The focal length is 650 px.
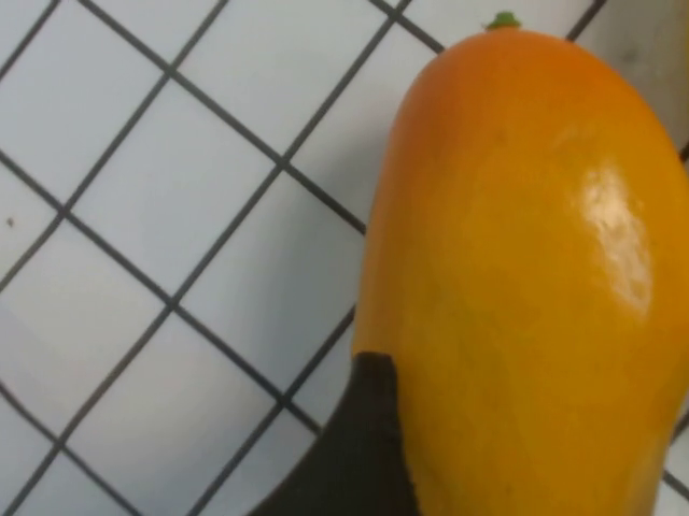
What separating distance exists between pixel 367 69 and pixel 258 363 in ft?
0.28

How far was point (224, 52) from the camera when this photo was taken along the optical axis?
18.0 cm

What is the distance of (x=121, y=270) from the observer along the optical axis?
0.601 ft

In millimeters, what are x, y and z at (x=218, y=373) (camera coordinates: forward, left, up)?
(178, 33, -29)

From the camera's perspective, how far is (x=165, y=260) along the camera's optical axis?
0.594 feet

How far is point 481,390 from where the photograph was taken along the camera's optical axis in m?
0.10

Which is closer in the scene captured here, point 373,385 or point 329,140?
point 373,385

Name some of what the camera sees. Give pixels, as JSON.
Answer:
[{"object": "mango", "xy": [528, 269]}]

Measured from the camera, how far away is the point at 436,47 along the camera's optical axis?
0.560 feet

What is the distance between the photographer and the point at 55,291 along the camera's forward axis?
0.18 metres

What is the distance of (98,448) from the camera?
0.18m

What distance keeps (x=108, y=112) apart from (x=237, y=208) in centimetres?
4.7

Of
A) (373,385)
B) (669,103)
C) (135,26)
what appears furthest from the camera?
(135,26)

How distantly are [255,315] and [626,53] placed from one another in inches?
4.59

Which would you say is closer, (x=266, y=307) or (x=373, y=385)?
(x=373, y=385)

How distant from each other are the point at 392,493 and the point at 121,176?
0.14 meters

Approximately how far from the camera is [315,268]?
0.17 meters

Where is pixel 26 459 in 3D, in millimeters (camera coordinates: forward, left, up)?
(186, 89, -55)
